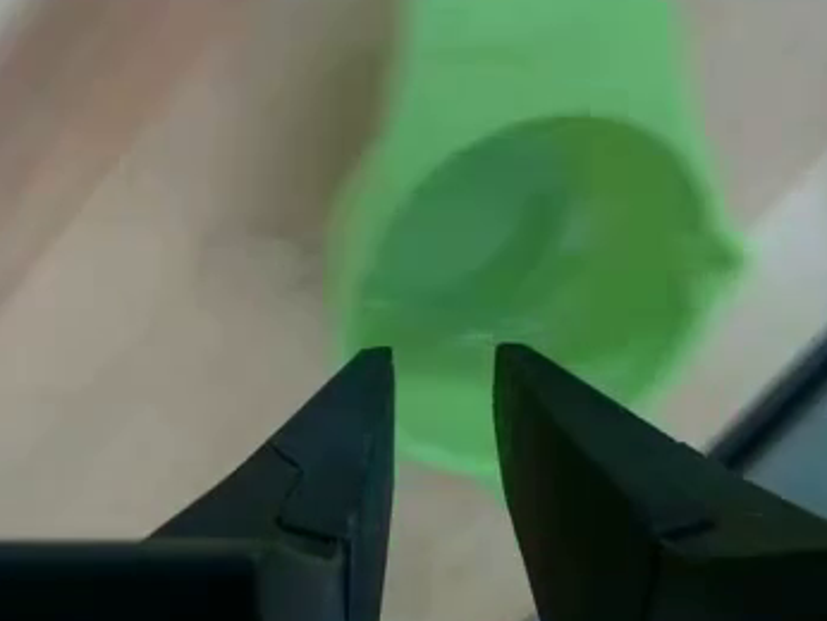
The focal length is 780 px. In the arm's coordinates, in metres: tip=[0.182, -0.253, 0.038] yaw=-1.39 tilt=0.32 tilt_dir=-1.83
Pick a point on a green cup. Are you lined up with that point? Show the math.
Green cup: at (534, 230)
Spot straight below the gripper: (383, 294)
Error right in the picture ≈ 0.026 m
Error up in the picture ≈ 0.008 m
Picture right, in the arm's axes = (cos(yaw), sin(yaw)) = (cos(-1.39), sin(-1.39)) = (0.180, -0.984)
Picture up, in the arm's axes = (-sin(yaw), cos(yaw)) = (0.984, 0.180)
Move = error right · picture right + error up · picture up = 0.026 · (0.180, -0.984) + 0.008 · (0.984, 0.180) = (0.013, -0.024) m
Target = tip + move = (0.182, -0.253) + (0.013, -0.024) = (0.195, -0.277) m
Length of the move = √(0.013² + (-0.024)²) = 0.027 m
Lined up (within 0.02 m)? 0.027 ≥ 0.02, so no
